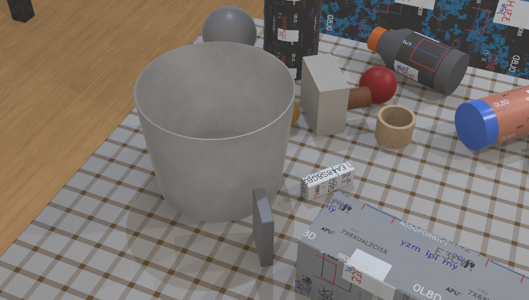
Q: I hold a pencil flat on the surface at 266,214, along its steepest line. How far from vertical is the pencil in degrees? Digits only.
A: 90
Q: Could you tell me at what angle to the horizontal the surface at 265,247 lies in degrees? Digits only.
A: 90
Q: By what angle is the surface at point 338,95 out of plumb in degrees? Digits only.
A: 0
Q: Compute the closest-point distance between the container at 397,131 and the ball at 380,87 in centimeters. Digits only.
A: 2.3
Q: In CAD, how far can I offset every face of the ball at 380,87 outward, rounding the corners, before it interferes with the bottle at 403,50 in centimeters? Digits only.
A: 2.5
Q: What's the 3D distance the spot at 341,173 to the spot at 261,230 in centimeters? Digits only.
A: 12.6
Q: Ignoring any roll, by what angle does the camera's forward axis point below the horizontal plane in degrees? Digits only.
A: 43
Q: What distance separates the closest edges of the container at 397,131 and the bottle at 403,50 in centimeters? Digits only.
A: 6.6
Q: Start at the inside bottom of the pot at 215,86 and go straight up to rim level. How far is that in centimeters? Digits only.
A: 10.6
